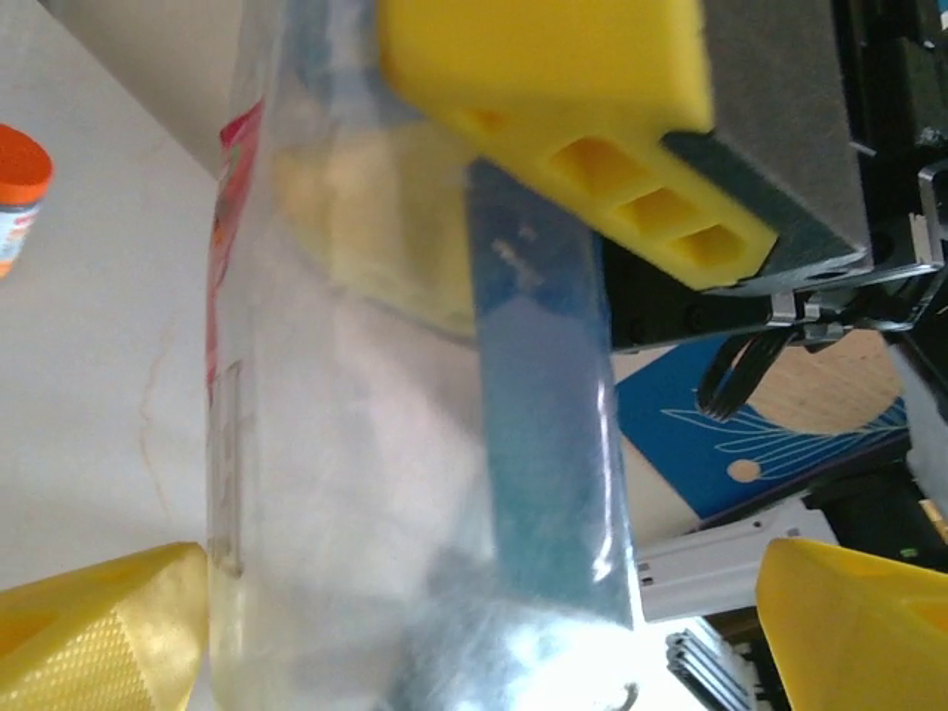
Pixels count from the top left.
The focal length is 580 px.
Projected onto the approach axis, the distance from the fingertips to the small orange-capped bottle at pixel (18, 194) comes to 291 millimetres.
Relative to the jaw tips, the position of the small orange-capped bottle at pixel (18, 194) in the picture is higher.
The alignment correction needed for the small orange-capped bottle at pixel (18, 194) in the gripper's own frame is 284 millimetres left and 7 millimetres up.
